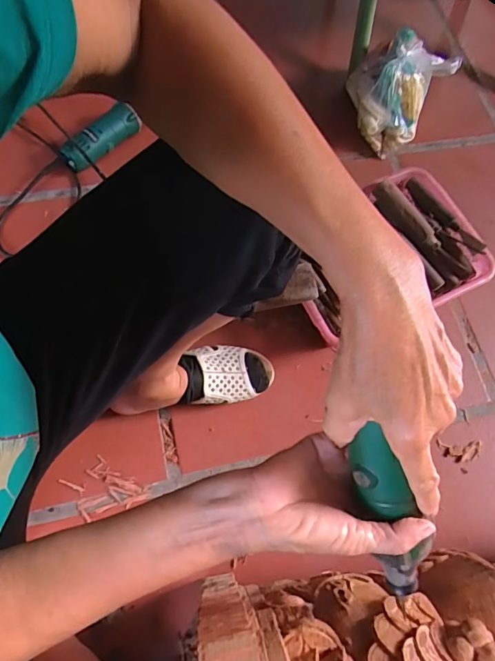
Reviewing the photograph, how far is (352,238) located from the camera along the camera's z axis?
0.736 ft

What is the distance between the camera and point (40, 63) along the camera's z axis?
0.631 ft

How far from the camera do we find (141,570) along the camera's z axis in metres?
0.289

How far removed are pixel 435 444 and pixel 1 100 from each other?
2.194 feet

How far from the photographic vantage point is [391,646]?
13.93 inches

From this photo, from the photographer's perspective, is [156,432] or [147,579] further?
[156,432]

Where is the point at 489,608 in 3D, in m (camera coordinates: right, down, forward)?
(0.217, 0.249, 0.388)

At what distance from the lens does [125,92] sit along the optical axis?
0.830 ft

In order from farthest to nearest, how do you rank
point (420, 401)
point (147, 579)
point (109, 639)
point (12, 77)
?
point (109, 639), point (147, 579), point (420, 401), point (12, 77)

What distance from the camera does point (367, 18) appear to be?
0.855 metres

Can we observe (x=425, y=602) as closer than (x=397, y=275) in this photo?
No

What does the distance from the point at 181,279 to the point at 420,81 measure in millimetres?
702

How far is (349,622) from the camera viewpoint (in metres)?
0.380

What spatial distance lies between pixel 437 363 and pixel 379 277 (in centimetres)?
6.6

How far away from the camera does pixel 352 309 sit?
228mm

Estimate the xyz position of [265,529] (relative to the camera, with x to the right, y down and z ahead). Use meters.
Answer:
(0.012, 0.133, 0.289)

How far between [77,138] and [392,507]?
0.721m

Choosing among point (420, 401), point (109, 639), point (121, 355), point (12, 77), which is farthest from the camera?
point (109, 639)

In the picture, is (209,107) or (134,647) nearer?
(209,107)

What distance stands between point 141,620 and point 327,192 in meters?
0.567

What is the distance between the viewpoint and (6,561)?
0.995 feet

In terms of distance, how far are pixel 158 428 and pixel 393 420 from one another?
0.445 meters

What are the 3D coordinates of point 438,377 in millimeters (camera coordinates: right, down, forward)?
(109, 27, 248)
